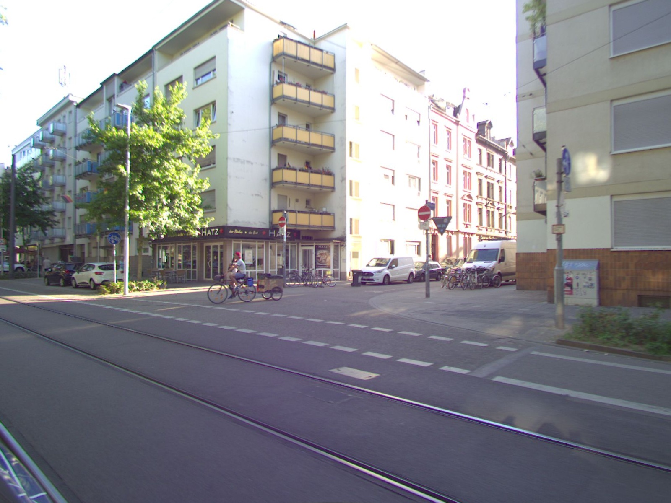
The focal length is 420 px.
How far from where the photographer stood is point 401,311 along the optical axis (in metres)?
12.1

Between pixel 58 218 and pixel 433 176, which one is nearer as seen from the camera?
pixel 433 176

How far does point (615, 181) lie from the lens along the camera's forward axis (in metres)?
12.1

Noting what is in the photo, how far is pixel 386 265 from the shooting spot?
81.2 feet

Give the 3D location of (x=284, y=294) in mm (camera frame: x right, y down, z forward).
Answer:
(-1891, 1537, 15610)

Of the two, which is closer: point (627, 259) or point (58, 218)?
point (627, 259)

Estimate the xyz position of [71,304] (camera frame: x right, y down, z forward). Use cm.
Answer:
(-934, 182, 1480)

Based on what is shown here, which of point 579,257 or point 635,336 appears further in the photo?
point 579,257

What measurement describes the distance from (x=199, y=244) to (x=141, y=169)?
7.23m

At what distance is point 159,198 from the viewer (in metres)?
20.6

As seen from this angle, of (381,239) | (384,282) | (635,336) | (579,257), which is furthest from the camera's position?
(381,239)

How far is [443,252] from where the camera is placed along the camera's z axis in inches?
1554

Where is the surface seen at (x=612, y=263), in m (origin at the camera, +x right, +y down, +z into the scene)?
(8.02, 0.35, 12.14)

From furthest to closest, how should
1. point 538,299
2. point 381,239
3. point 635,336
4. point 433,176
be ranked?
1. point 433,176
2. point 381,239
3. point 538,299
4. point 635,336

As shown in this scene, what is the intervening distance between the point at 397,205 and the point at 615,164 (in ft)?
71.9

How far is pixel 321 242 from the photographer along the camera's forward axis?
94.4ft

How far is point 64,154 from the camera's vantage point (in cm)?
4524

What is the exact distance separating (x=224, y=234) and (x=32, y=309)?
12.0m

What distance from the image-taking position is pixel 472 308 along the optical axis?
12088mm

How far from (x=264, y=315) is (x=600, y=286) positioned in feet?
31.9

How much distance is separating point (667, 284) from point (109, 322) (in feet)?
47.8

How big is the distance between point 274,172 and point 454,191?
2109cm

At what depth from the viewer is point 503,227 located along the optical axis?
168 ft
